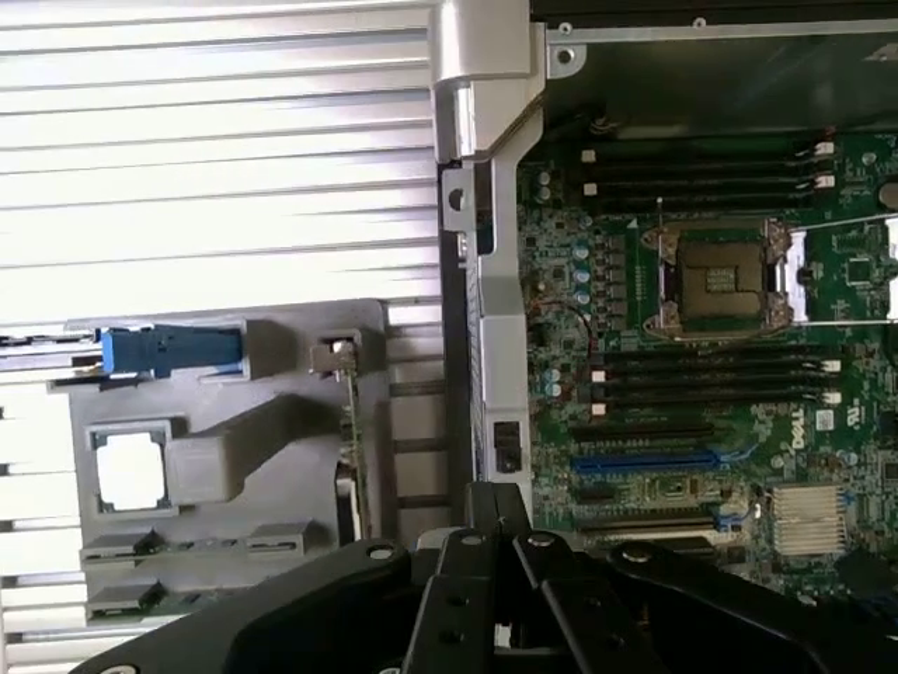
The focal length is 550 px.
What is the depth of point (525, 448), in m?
0.210
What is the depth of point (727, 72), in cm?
25.7
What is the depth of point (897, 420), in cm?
36.1
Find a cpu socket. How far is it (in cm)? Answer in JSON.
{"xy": [721, 270], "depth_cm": 35.4}
